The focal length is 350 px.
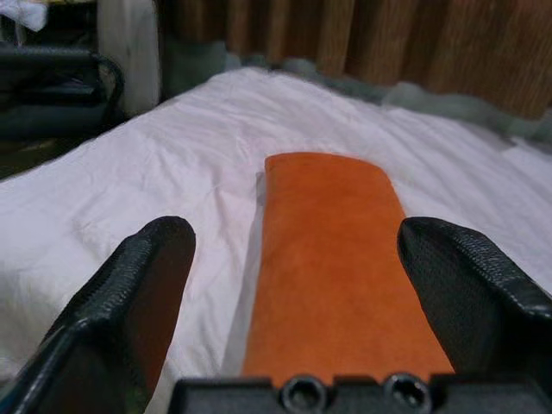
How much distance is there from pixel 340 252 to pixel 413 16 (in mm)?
823

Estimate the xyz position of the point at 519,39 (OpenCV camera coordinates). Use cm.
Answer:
(58.7, -39.7, 85.2)

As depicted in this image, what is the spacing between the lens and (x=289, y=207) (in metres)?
0.49

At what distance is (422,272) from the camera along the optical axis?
91 millimetres

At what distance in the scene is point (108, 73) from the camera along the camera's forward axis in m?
0.92

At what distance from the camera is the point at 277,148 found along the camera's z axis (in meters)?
0.80

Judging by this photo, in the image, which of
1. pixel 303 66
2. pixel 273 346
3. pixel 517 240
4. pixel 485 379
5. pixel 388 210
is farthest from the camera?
pixel 303 66

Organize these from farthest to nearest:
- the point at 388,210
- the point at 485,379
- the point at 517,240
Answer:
the point at 517,240, the point at 388,210, the point at 485,379

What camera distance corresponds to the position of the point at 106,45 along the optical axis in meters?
0.99

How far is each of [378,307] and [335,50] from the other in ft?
2.83

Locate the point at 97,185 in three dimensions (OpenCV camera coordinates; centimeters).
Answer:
(-31.3, -3.2, 61.3)

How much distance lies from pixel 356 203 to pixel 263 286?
0.18 meters

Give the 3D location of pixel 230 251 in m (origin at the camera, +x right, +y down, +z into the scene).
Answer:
(-0.068, 0.071, 0.525)

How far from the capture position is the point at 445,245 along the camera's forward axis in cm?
8.0

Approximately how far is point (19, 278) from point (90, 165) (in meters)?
0.27

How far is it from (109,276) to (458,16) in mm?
1078

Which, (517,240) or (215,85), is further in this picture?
(215,85)

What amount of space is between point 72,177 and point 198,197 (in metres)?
0.23

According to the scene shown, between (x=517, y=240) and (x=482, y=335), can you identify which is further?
(x=517, y=240)

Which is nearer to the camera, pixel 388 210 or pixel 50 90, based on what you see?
pixel 388 210

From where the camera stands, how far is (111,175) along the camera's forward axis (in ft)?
2.10

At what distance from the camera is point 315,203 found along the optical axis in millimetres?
482

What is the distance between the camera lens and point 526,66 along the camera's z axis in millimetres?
843
